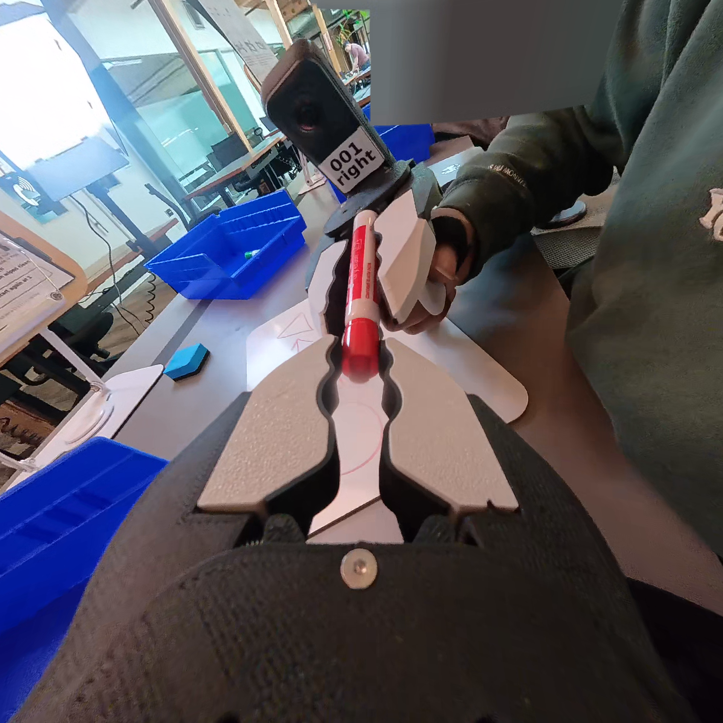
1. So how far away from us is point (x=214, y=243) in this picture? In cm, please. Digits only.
74.8
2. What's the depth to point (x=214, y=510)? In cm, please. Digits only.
6.2
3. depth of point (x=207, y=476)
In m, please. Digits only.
0.069
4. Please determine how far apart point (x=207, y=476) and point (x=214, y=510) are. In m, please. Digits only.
0.009
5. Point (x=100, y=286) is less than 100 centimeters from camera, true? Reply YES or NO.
NO
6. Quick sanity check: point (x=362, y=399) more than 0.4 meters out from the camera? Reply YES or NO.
NO
